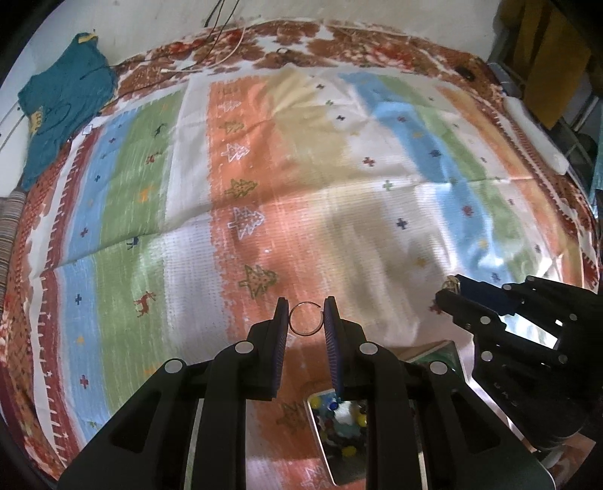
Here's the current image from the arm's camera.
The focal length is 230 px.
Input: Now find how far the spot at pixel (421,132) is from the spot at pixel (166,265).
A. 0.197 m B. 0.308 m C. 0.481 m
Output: C
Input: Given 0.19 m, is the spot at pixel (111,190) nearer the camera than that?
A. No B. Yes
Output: A
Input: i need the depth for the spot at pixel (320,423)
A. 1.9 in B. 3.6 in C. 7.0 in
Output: C
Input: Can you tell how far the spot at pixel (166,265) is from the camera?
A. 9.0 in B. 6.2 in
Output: A
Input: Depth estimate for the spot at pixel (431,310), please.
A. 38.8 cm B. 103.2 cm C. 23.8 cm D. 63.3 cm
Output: C
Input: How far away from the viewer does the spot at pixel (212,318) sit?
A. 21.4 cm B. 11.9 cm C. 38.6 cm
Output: A
